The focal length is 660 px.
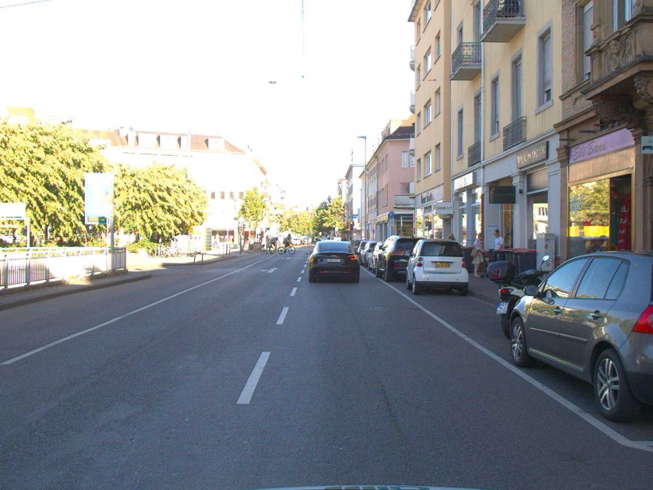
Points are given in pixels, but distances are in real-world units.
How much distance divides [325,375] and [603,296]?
308cm

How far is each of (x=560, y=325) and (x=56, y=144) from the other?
35.0 m

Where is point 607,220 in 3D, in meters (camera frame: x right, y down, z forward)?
(6.86, -0.57, 15.89)

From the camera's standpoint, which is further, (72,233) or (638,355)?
(72,233)

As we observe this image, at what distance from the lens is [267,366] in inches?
316

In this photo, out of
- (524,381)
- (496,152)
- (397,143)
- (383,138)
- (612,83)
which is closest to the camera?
(524,381)

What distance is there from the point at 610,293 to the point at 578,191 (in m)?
12.6

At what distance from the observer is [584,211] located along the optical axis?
17.8 m

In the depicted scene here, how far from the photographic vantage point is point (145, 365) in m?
8.03

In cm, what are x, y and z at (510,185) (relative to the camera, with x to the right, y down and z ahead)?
(657, -202, 2340)

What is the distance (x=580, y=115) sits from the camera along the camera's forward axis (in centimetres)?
1704

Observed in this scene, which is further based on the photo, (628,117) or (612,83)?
(628,117)

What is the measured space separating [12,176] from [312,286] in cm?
2090

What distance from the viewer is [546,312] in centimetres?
744

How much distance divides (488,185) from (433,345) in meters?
19.0

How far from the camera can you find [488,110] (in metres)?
27.4

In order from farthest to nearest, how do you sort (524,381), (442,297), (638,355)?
(442,297)
(524,381)
(638,355)

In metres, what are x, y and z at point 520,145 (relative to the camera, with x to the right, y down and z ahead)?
(6.68, -3.25, 22.48)

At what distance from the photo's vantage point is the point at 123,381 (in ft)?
23.2

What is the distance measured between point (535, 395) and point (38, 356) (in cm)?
618

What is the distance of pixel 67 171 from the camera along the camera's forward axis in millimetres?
36934

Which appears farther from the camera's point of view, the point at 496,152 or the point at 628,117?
the point at 496,152

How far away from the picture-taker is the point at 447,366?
26.8ft
